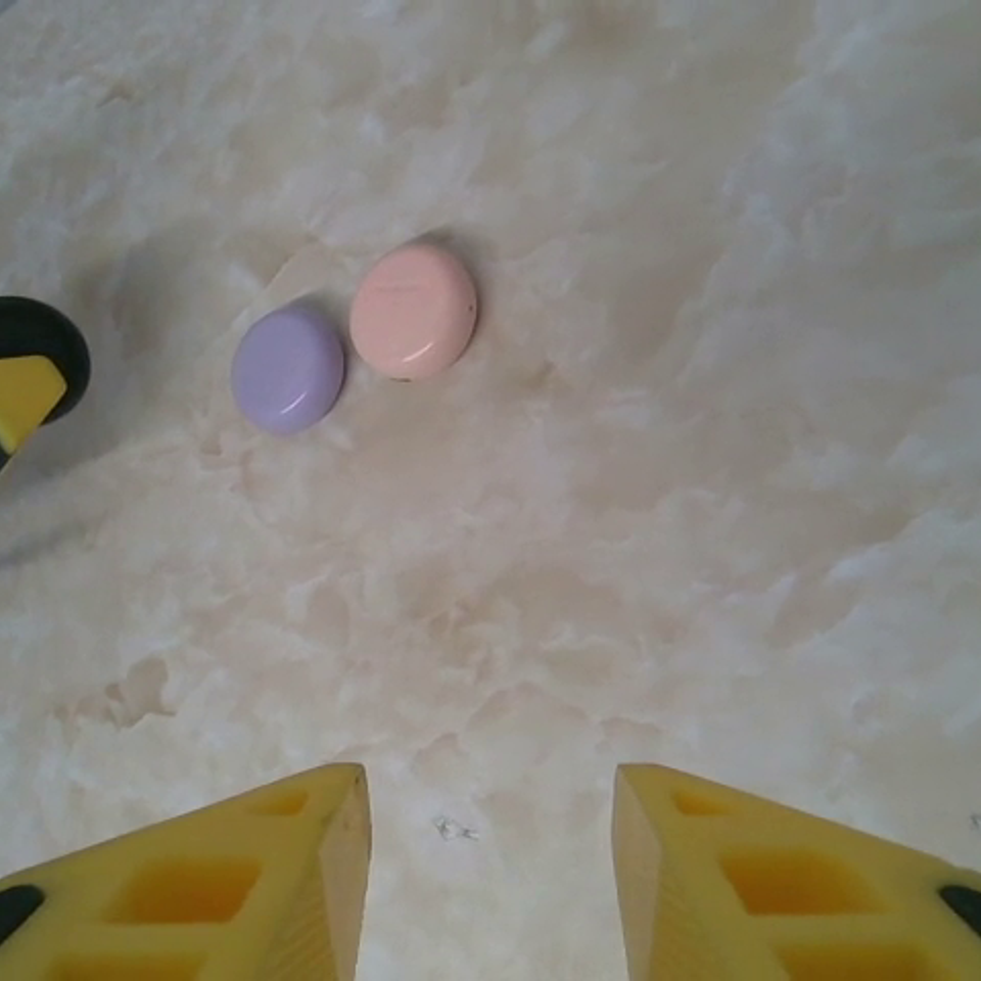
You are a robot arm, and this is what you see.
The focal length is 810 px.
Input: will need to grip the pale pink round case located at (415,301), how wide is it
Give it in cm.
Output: About 4.8 cm
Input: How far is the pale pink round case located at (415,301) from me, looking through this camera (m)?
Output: About 0.280 m
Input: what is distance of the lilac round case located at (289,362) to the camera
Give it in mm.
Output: About 305 mm
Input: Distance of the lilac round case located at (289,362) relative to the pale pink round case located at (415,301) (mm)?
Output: About 58 mm
